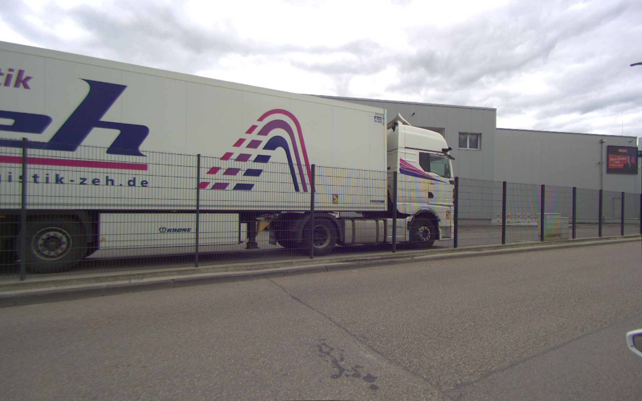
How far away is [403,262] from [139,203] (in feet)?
19.8

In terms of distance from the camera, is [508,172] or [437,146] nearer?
[437,146]

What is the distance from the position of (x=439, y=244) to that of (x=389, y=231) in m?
2.43

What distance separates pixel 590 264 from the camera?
8433 millimetres

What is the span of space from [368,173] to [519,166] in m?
32.8

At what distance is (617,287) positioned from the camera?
6.20m

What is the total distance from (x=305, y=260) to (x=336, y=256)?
2.73 feet

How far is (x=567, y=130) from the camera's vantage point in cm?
3629

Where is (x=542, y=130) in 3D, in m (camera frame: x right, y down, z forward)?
(23.90, -7.62, 35.85)

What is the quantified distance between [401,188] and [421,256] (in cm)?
219

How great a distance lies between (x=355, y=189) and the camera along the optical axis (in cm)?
905

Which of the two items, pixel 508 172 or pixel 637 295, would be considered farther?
pixel 508 172

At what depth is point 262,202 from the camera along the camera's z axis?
25.8 ft

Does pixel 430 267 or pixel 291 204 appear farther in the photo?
pixel 291 204

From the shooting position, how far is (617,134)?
37417mm

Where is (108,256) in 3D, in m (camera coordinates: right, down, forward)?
(-5.15, 1.24, 7.89)

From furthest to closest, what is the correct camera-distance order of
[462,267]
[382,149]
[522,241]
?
[522,241] → [382,149] → [462,267]

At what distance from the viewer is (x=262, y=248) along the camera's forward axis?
8937 millimetres

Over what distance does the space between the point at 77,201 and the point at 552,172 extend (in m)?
41.9

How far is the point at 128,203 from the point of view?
21.8 feet

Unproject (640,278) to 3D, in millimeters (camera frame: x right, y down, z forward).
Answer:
(6720, 1543, 6987)

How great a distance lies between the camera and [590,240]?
45.4 feet

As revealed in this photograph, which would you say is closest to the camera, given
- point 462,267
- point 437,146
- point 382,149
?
point 462,267
